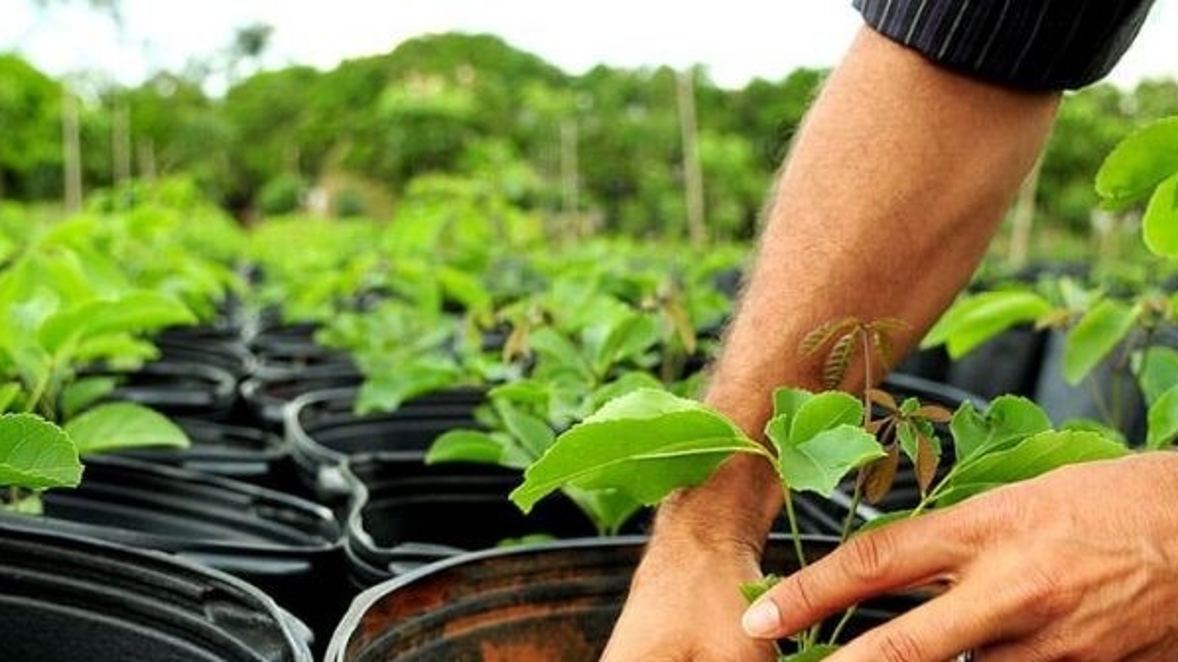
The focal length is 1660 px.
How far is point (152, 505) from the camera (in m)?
0.91
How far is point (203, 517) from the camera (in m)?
0.90
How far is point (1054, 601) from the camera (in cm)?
51.9
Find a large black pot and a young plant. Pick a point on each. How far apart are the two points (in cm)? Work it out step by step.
Large black pot: at (160, 517), depth ≈ 90.9 cm
Young plant: at (818, 465), depth ≈ 51.7 cm
Offset across the image ≈ 27.8 cm
Depth offset = 90.9 − 51.7 = 39.2 cm
Total distance = √(offset across the image² + depth offset²) = √(27.8² + 39.2²) = 48.1 cm
